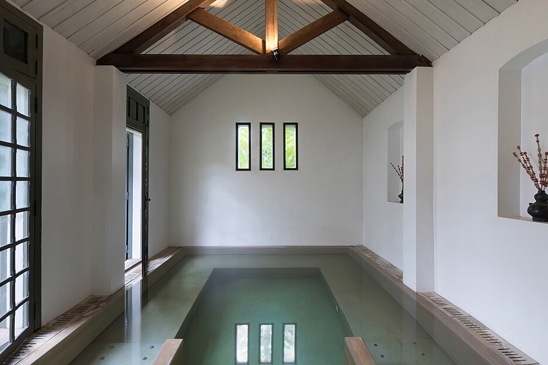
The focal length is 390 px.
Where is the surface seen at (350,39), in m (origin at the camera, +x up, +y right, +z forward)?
(1.90, 1.01, 5.25)

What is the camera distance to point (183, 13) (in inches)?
166

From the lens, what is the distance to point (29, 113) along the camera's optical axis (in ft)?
9.65

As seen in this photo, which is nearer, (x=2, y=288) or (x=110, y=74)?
(x=2, y=288)

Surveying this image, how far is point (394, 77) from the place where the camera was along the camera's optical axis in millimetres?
5576

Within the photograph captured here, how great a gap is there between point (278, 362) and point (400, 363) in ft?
3.28

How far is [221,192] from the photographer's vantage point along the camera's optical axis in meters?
8.05

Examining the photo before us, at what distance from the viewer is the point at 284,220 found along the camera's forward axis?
319 inches

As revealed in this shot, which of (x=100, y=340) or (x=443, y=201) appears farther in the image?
(x=443, y=201)

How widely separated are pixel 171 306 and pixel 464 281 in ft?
9.99

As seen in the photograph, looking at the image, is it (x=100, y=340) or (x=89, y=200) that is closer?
(x=100, y=340)

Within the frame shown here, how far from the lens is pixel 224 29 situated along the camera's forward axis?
4273 millimetres

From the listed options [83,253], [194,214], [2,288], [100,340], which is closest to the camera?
[2,288]

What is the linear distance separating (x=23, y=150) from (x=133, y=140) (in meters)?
3.56

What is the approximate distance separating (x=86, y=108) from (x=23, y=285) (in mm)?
1977

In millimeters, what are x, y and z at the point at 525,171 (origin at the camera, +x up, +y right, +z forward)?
(88, 2040, 3269)

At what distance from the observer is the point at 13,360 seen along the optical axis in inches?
99.6

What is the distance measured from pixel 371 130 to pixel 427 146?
3.05 meters

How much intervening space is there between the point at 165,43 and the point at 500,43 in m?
3.67

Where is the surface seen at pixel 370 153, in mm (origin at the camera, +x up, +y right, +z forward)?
(565, 1856, 7631)

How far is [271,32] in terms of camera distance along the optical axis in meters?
4.18

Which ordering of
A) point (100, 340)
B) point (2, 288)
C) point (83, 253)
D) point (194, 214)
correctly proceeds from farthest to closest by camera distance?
1. point (194, 214)
2. point (83, 253)
3. point (100, 340)
4. point (2, 288)

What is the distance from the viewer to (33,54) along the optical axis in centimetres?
299
